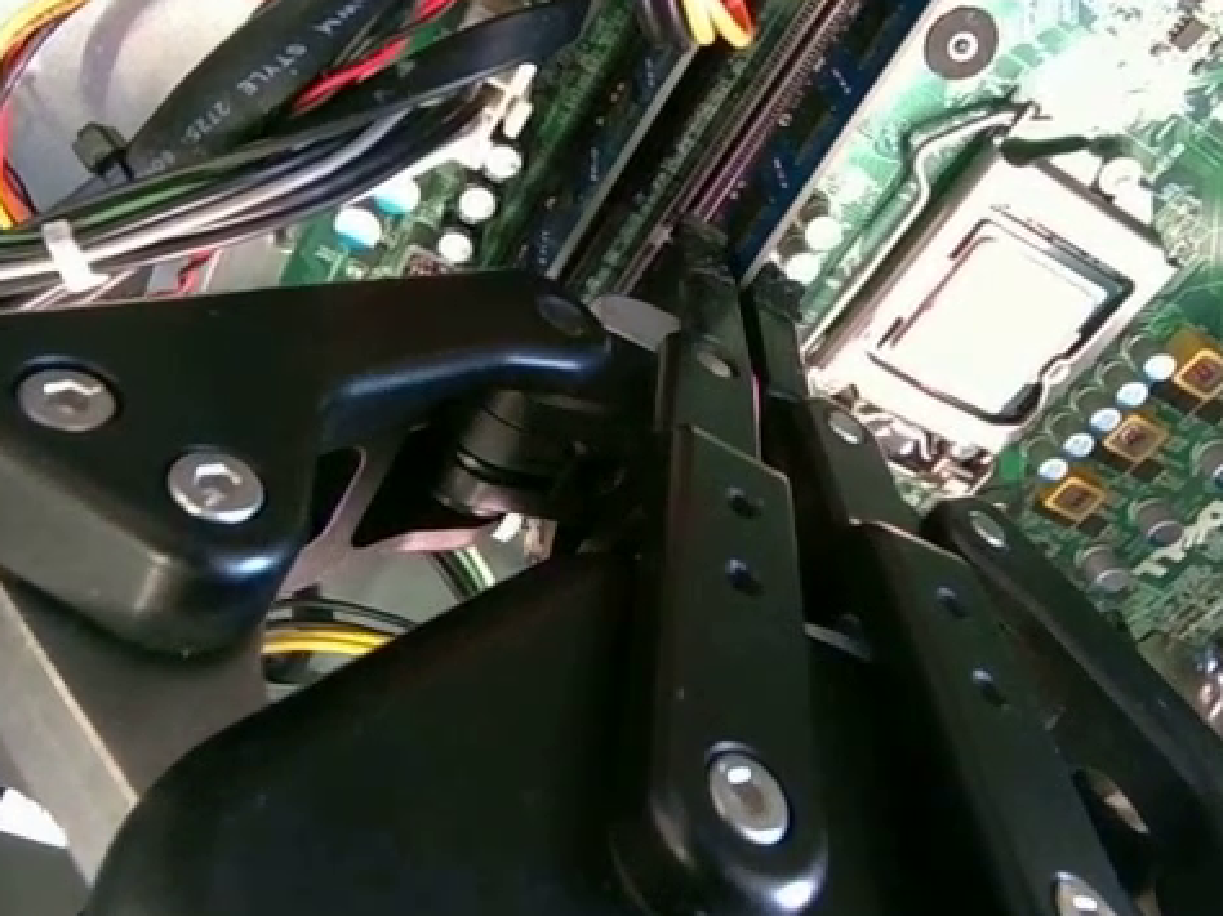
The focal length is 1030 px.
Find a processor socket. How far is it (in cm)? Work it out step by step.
Location: (1012, 285)
Edges: (893, 413), (1093, 194)
Size in the image = sqrt((1093 - 893)**2 + (413 - 194)**2) = 297 px
Actual size ~ 5.4 cm
Distance = focal length * actual size / size in the image = 1030 * 5.4 / 297 = 18.7 cm
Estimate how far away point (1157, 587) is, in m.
0.24
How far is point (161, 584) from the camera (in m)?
0.07
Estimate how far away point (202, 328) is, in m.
0.09
